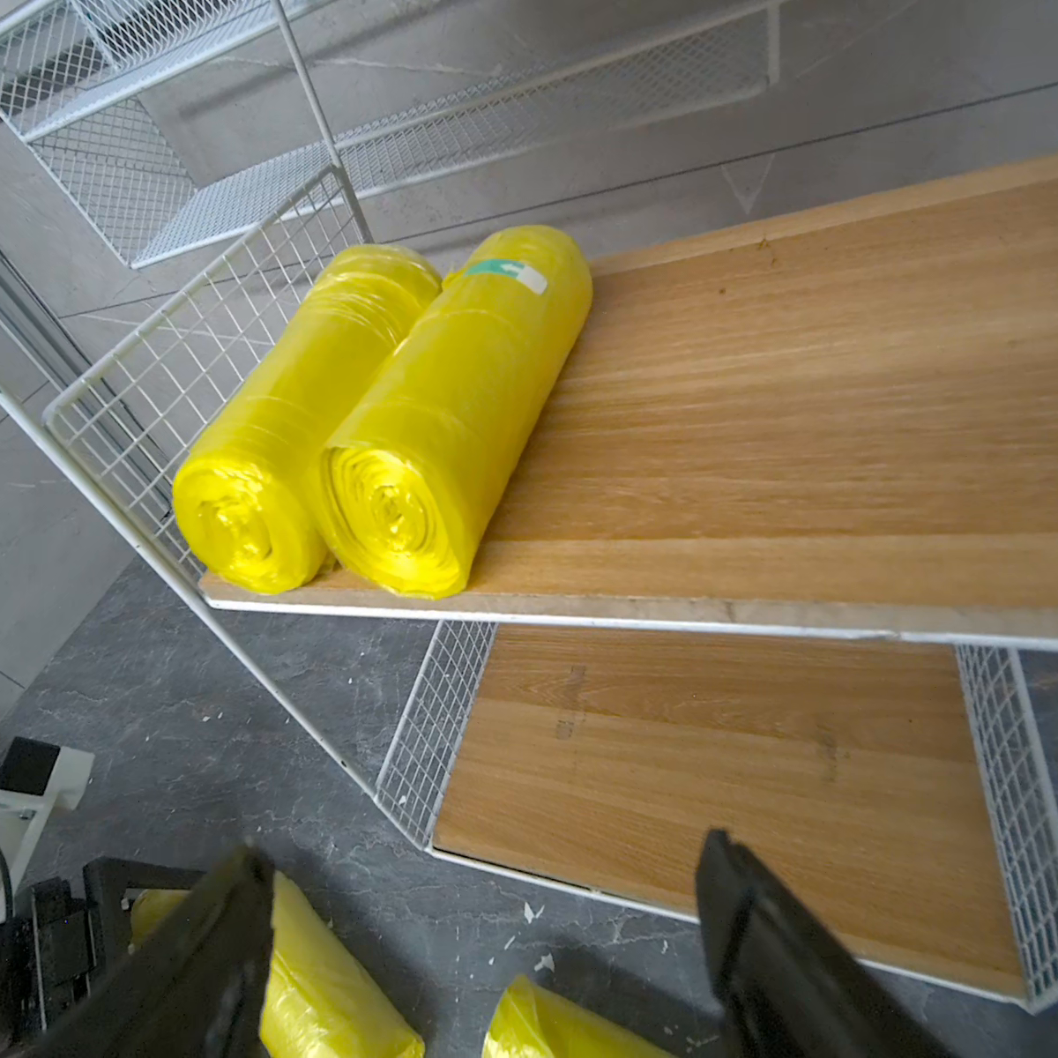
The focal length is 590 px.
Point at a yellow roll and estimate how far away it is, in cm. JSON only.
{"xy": [425, 450], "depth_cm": 14.4}
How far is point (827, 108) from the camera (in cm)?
33.9
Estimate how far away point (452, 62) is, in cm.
37.2
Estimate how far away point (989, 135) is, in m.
0.325
